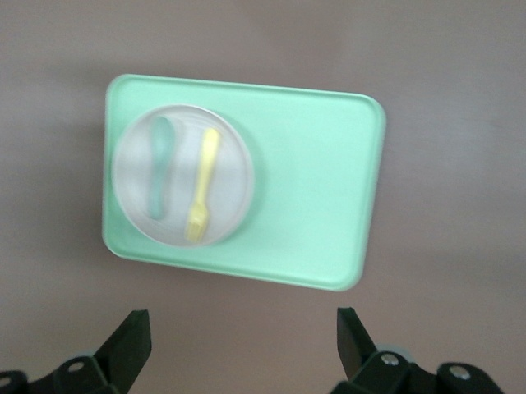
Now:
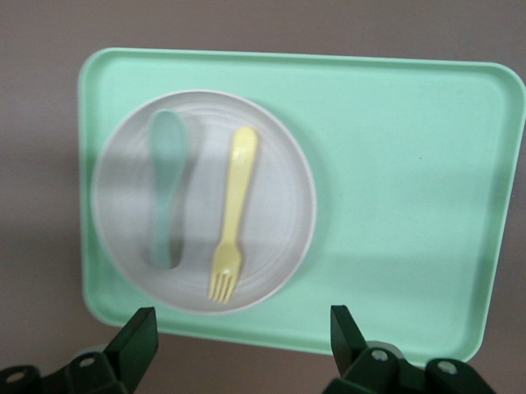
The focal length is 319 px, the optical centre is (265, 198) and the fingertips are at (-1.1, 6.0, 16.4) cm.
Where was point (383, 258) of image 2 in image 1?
[298, 214]
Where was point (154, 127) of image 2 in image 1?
[153, 126]
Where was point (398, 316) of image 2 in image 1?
[308, 254]
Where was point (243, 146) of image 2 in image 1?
[210, 141]
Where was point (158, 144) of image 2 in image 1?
[156, 137]
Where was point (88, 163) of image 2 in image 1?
[110, 148]
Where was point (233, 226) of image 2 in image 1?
[202, 192]
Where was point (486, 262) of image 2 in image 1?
[363, 223]
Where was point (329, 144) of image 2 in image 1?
[265, 142]
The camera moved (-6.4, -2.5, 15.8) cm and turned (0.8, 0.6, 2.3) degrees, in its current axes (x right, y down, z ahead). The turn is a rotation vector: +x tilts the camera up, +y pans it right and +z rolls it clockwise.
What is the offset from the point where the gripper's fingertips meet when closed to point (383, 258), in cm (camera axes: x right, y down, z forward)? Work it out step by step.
Same point in image 1: (298, 214)
Lens distortion: small
Corrected for the turn = (298, 214) rotated by (-0.8, -0.6, -2.3) degrees = (295, 217)
Parallax in x = 295 − 383 = -88 px
Pixels from centre = 295 − 265 = 30 px
Depth = (focal length × move right − pixels from centre × move ahead) / parallax = (319 × (-6.4) − 30 × 15.8) / (-88) = (-2041.6 − 474) / (-88) = -2515.6 / (-88) = 28.6 cm
Right of the camera = (x − centre x) × depth / focal length = (383 − 265) × 28.6 / 319 = 10.6 cm
Down from the camera = (y − centre y) × depth / focal length = (258 − 198) × 28.6 / 319 = 5.4 cm
From the fingertips = (right, down, depth) − fingertips = (10.6, 5.4, 28.6) − (-1.1, 6.0, 16.4) = (11.7, -0.6, 12.2) cm
Between the fingers? no
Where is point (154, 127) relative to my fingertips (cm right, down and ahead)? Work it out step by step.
Same point in image 1: (153, 126)
Lens distortion: small
Corrected for the turn = (153, 126) rotated by (-0.8, -0.6, -2.3) degrees = (147, 135)
Parallax in y = 135 − 127 = 8 px, too small to triangulate
Depth by eye ≈ 28.2 cm
Right of the camera = (x − centre x) × depth / focal length = (154 − 265) × 28.2 / 319 = -9.8 cm
Down from the camera = (y − centre y) × depth / focal length = (127 − 198) × 28.2 / 319 = -6.3 cm
From the fingertips = (right, down, depth) − fingertips = (-9.8, -6.3, 28.2) − (-1.1, 6.0, 16.4) = (-8.7, -12.3, 11.8) cm
Between the fingers? no
